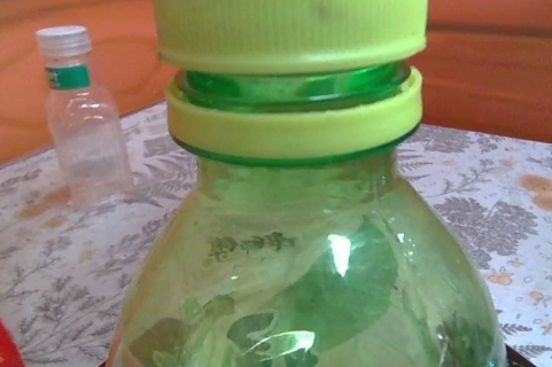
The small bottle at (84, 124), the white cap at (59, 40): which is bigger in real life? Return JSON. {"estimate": "small bottle"}
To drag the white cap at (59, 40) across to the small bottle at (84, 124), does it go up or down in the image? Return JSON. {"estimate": "down"}
